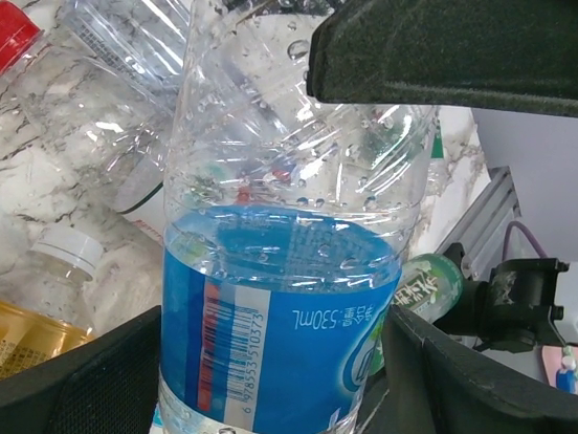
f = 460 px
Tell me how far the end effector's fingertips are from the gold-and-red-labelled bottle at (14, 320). 115 millimeters.
